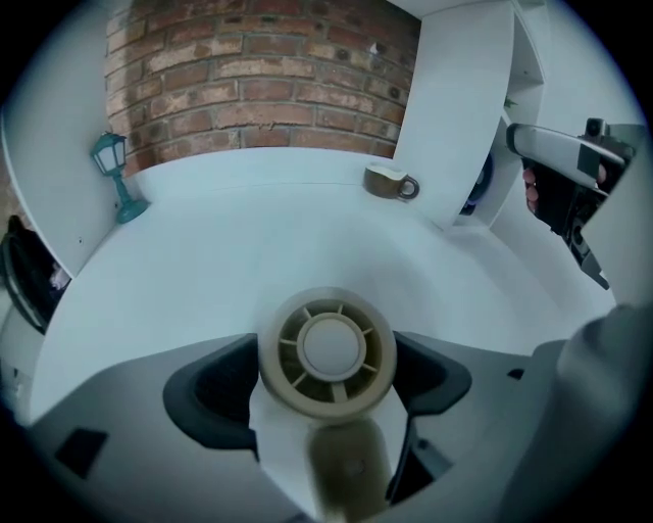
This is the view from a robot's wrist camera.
**How far is the point at (329, 212) from where the picture was taken in m? Tell me briefly.**
About 0.266 m from the camera.

**Does the point at (296, 145) lie beyond 0.18 m of the camera?**
yes

**Estimate the camera's range to the point at (238, 133). Answer in m. Tell me briefly.**
Around 0.291 m.

**Does the point at (363, 256) lie beyond 0.41 m of the camera?**
no

**The point at (321, 126) to the point at (296, 145), how far in m? Tell me briefly.**
About 0.088 m.

**For this image, is the point at (257, 270) less than 0.09 m away from the camera?**
no

**Guess how far the point at (321, 126) is from the lens. Answer in m. Tell me briefly.**
Looks like 0.340 m.

